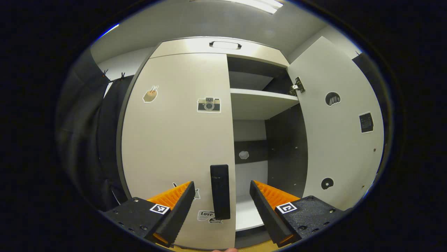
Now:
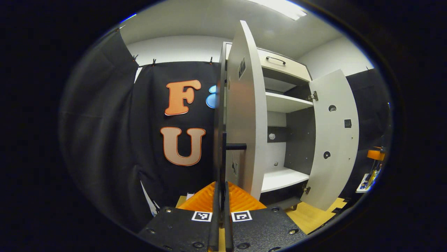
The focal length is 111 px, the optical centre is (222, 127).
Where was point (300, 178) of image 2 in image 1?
hidden
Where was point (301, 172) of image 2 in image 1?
hidden
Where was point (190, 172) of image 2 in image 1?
hidden
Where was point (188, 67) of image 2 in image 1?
hidden
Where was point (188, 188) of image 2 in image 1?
hidden
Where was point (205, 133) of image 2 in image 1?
hidden
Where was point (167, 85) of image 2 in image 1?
hidden
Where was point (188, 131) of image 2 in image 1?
hidden
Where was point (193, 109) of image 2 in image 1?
hidden
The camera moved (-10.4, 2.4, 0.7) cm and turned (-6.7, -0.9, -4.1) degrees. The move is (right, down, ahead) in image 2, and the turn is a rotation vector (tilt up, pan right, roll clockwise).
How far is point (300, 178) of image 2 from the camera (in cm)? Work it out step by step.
Match in image 1: hidden, so can't triangulate
Depth ≈ 16.5 cm
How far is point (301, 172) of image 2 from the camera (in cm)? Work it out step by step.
Match in image 1: hidden, so can't triangulate
Depth ≈ 19.6 cm
